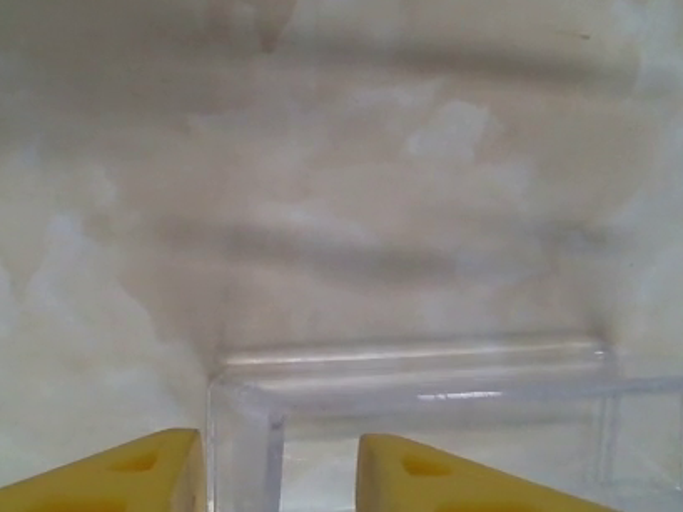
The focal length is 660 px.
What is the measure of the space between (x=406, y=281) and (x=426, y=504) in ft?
0.30

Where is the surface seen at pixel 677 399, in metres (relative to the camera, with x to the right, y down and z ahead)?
(0.092, 0.039, 0.192)

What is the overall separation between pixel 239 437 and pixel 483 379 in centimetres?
6.3

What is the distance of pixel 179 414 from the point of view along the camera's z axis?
0.499 ft

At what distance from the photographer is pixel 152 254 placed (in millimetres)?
143

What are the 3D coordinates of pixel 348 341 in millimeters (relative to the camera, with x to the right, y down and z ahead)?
(1, 20, 160)

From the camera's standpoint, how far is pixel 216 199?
0.474ft

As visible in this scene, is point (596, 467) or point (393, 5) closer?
point (393, 5)

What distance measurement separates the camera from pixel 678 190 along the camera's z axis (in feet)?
0.58

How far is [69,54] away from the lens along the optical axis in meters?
0.13

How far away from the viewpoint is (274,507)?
0.536ft

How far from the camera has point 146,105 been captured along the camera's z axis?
0.446 feet

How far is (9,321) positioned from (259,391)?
5.9 cm

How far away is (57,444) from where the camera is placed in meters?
0.15

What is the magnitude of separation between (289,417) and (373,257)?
0.04 meters

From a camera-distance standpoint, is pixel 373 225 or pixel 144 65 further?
pixel 373 225

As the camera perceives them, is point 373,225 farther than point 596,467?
No

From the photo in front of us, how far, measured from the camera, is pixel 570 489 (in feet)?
0.62

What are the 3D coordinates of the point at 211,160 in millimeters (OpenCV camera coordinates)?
(-29, -21, 142)

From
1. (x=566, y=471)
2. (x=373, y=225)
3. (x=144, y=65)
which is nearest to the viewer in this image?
(x=144, y=65)

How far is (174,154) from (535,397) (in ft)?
0.37

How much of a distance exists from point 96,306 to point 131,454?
68mm

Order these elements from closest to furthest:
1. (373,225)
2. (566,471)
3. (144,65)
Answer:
(144,65), (373,225), (566,471)
